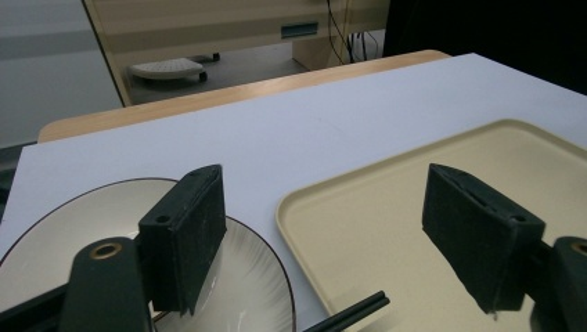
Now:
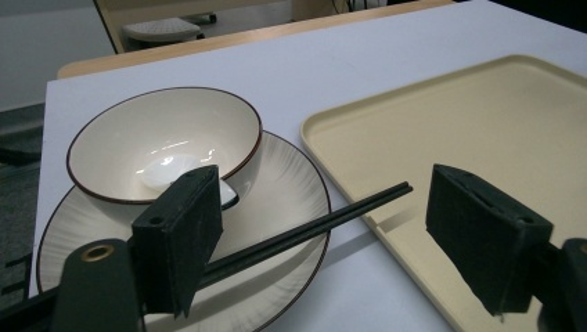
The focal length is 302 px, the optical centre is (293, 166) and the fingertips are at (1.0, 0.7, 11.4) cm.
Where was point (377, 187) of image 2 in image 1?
[353, 285]
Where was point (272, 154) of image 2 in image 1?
[240, 246]
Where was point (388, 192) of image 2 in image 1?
[364, 305]
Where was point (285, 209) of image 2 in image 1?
[250, 315]
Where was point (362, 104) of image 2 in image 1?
[344, 179]
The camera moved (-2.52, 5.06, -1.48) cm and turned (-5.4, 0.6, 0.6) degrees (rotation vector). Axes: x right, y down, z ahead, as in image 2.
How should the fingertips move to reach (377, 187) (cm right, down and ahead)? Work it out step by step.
Match in image 1: (353, 285)
Lens distortion: small
Without the rotation = (353, 285) rotated by (5.4, -0.6, -0.6) degrees = (349, 252)
Parallax in y = 252 - 187 = 65 px
Pixels from centre = 252 - 166 = 86 px
Depth = (focal length × move down - pixels from centre × move ahead) / parallax = (302 × 5.06 - 86 × (-1.48)) / 65 = (1528.12 - (-127.28)) / 65 = 1655.4 / 65 = 25.5 cm
Right of the camera = (x - centre x) × depth / focal length = (377 - 293) × 25.5 / 302 = 7.1 cm
Down from the camera = (y - centre y) × depth / focal length = (187 - 166) × 25.5 / 302 = 1.8 cm
Offset = (right, down, depth) - fingertips = (7.1, 1.8, 25.5) - (1.0, 0.7, 11.4) = (6.1, 1.1, 14.1) cm
Is that point where the fingertips would close? no
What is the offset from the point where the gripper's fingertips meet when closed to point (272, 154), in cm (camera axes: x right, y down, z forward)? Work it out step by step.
Match in image 1: (240, 246)
Lens distortion: small
Without the rotation = (240, 246) rotated by (5.4, -0.6, -0.6) degrees = (239, 217)
Parallax in y = 217 - 154 = 63 px
Pixels from centre = 217 - 166 = 51 px
Depth = (focal length × move down - pixels from centre × move ahead) / parallax = (302 × 5.06 - 51 × (-1.48)) / 63 = (1528.12 - (-75.48)) / 63 = 1603.6 / 63 = 25.5 cm
Right of the camera = (x - centre x) × depth / focal length = (272 - 293) × 25.5 / 302 = -1.8 cm
Down from the camera = (y - centre y) × depth / focal length = (154 - 166) × 25.5 / 302 = -1.0 cm
Offset = (right, down, depth) - fingertips = (-1.8, -1.0, 25.5) - (1.0, 0.7, 11.4) = (-2.8, -1.7, 14.1) cm
Is that point where the fingertips would close? no
